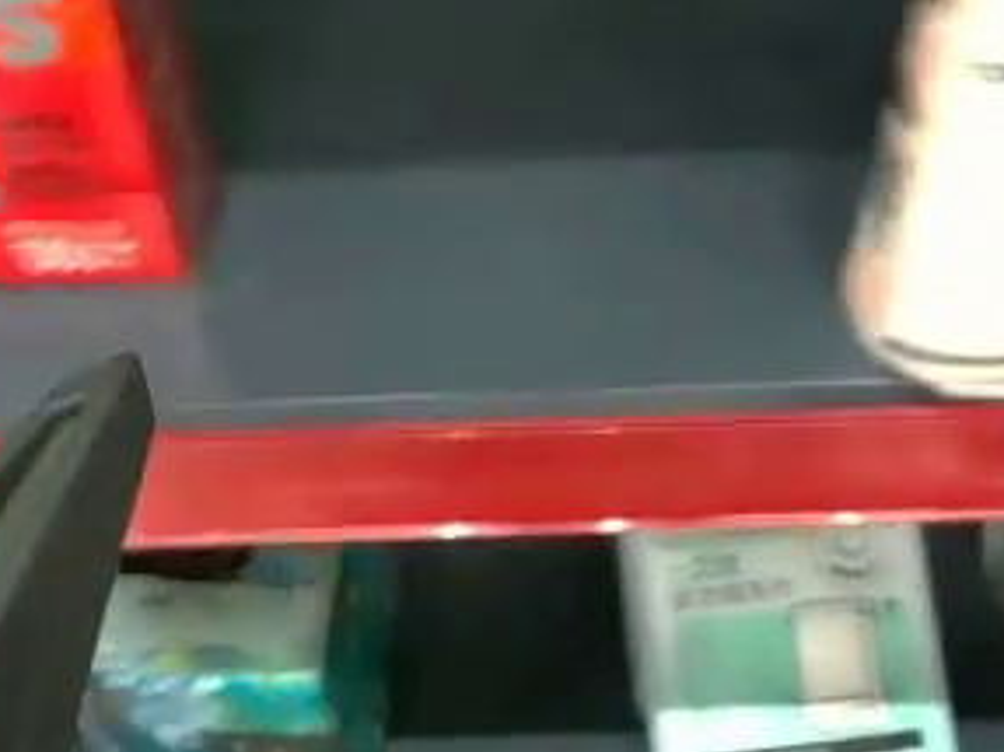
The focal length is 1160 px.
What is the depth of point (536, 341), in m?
0.383
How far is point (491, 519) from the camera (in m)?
0.375
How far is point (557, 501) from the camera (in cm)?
37.2
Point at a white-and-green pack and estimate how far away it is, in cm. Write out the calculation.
Location: (778, 617)
Edge pixels: (646, 703), (937, 664)
Size in pixels = √((937 - 646)² + (703 - 664)²) = 294 px
Physical size ≈ 17.1 cm
Depth = focal length × physical size / size in pixels = 1160 × 17.1 / 294 = 67.5 cm
